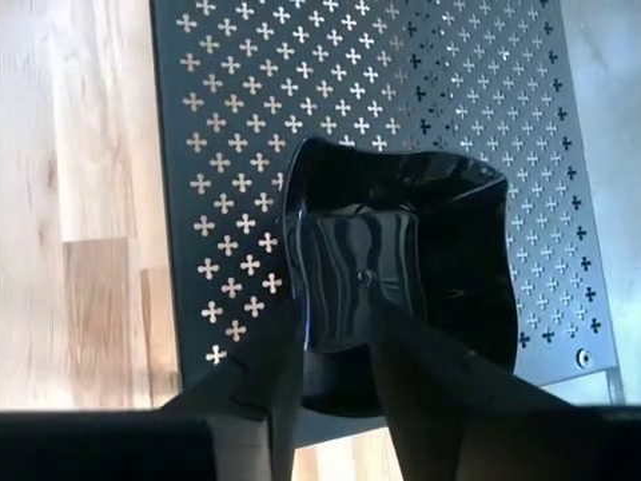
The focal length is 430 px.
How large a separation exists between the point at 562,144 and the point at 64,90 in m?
0.30

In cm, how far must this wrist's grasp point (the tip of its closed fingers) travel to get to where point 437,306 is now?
6.7

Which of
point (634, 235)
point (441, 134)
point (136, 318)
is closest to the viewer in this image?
point (441, 134)

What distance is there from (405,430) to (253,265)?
96 mm

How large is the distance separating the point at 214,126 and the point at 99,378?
0.19 m

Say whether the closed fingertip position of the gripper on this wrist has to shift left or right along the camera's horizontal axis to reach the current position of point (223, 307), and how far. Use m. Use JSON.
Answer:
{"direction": "left", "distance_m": 0.041}

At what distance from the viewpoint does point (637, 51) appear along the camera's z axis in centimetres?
180.9

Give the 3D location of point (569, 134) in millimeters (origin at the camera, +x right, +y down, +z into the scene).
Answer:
(131, -56, 233)

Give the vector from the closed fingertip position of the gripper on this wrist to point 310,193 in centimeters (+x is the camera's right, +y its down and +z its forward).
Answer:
(-0.9, -3.6, 4.3)

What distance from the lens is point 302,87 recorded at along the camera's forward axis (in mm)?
178

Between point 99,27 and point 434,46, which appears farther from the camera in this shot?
point 99,27

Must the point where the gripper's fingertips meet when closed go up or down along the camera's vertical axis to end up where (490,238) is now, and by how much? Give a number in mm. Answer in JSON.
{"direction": "up", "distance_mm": 20}

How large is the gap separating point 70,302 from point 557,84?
0.31m

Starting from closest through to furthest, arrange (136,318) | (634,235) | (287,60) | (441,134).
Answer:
(287,60), (441,134), (136,318), (634,235)

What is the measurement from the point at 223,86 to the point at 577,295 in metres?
0.20

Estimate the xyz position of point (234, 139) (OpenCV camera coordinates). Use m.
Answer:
(-0.033, -0.039, 0.166)

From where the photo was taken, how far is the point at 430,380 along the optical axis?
0.226ft

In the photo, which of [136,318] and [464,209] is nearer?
[464,209]

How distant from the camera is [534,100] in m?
0.23

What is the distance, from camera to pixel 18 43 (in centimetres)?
26.2

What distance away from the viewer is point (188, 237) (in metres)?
0.16

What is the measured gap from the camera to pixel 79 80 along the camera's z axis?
0.27m

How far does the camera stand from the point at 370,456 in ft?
1.06

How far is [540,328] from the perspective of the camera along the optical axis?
8.26 inches

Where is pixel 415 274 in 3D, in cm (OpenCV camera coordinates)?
(3.6, 1.3, 16.6)

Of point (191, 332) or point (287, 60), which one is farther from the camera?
point (287, 60)

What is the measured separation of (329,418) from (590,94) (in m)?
1.94
